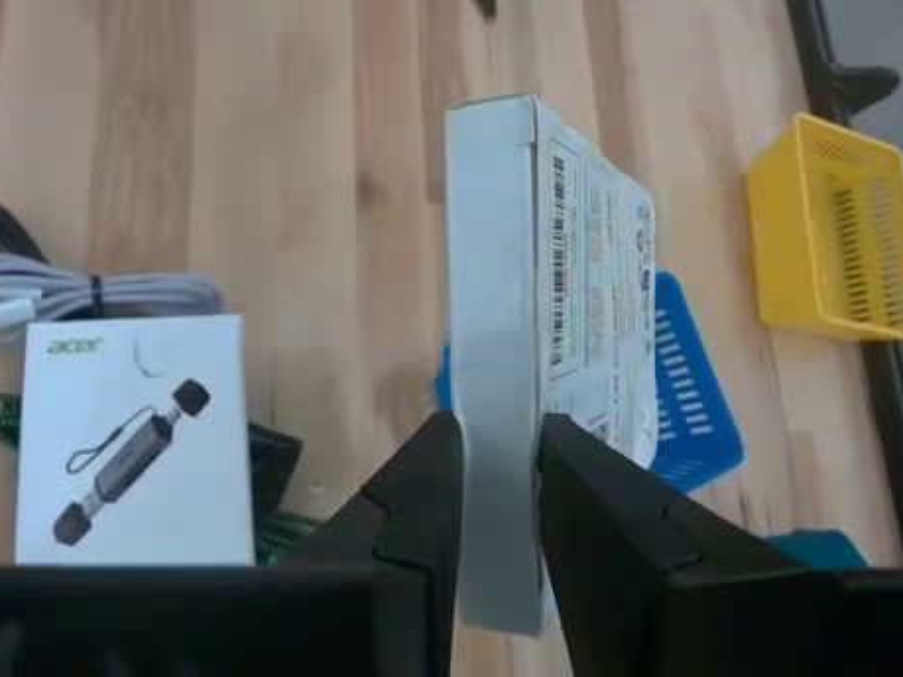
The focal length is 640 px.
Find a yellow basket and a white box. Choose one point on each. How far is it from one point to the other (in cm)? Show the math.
Yellow basket: pixel (839, 266), depth: about 49.5 cm
White box: pixel (134, 477), depth: about 24.9 cm
Gap in the image plane: about 44.4 cm
Depth gap = 49.5 - 24.9 = 24.6 cm
Straight-line distance = sqrt(gap in the image plane^2 + depth gap^2) = sqrt(44.4^2 + 24.6^2) = 50.8 cm
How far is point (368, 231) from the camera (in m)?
0.36
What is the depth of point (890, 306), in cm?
46.2
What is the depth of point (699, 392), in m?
0.36
